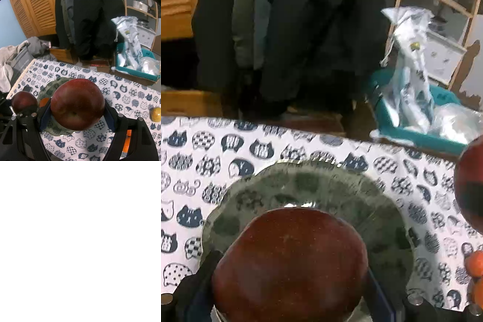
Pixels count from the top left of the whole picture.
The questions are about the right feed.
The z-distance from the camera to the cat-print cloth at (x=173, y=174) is 0.295 m.
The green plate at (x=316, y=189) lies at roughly 0.331 m from the camera.
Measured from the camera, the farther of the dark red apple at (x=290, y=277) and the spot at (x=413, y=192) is the spot at (x=413, y=192).
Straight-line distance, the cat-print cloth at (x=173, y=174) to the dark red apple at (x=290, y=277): 0.316 m.
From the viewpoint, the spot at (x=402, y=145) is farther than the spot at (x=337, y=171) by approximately 0.221 m.
